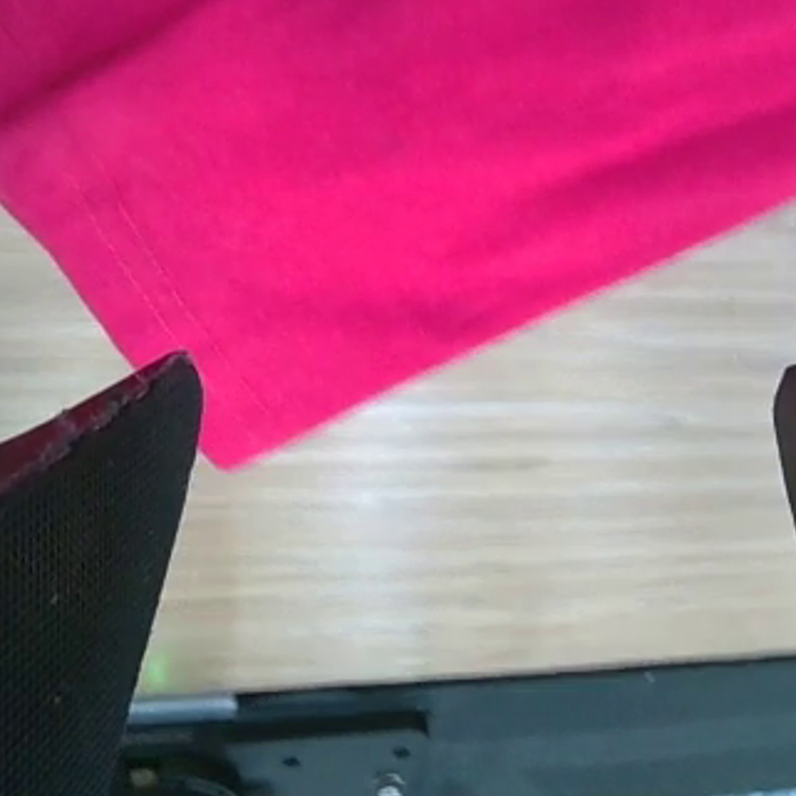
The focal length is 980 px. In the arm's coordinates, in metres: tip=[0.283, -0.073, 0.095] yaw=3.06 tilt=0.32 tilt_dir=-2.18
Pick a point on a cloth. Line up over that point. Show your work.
Cloth: pixel (363, 6)
Spot straight below the gripper: (435, 129)
Error right in the image: about -0.014 m
Error up in the image: about 0.030 m
Image right, in the arm's axes = (cos(yaw), sin(yaw)) = (cos(3.06), sin(3.06)) = (-0.997, 0.082)
Image up, in the arm's axes = (-sin(yaw), cos(yaw)) = (-0.082, -0.997)
Move = error right * image right + error up * image up = -0.014 * (-0.997, 0.082) + 0.030 * (-0.082, -0.997) = (0.011, -0.031) m
New position = tip + move = (0.283, -0.073) + (0.011, -0.031) = (0.294, -0.104) m
Length of the move = sqrt(0.011^2 + (-0.031)^2) = 0.033 m
Lined up before moving (within 0.02 m)? 0.033 >= 0.02, so no
